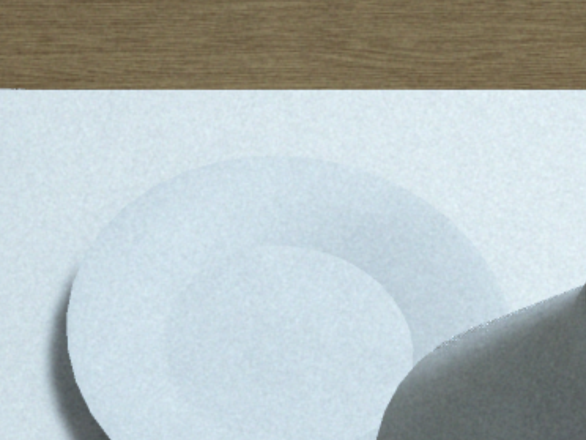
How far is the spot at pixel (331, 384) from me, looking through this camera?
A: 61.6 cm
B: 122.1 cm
A
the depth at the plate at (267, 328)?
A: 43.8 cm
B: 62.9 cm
B
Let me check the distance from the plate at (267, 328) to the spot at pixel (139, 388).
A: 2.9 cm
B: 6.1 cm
B
